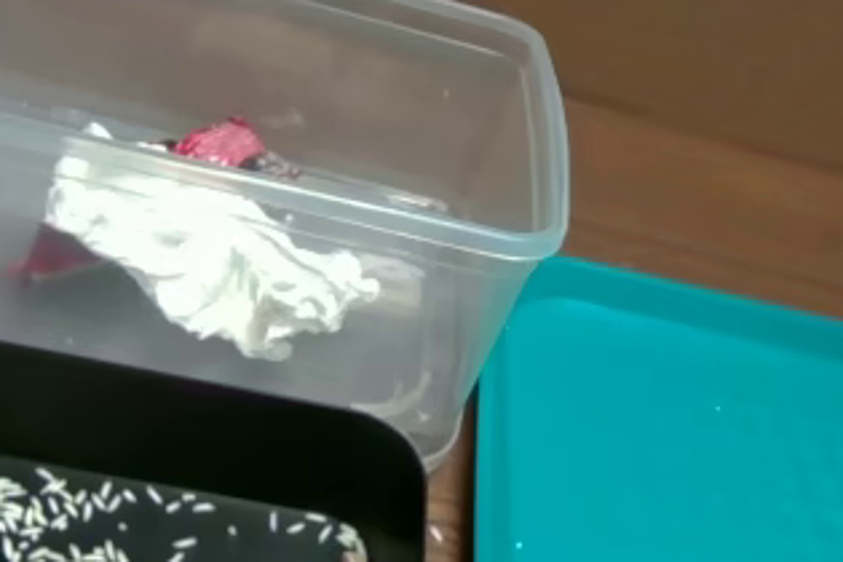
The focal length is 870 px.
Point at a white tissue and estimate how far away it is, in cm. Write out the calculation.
Position in the image: (250, 290)
Edges: (56, 179), (338, 328)
Apparent size = √((338 - 56)² + (328 - 179)²) = 319 px
Actual size ≈ 9.3 cm
Distance from the camera = focal length · actual size / apparent size = 870 · 9.3 / 319 = 25.4 cm
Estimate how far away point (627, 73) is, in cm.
60.0
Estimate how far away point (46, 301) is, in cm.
27.9
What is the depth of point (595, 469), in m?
0.333
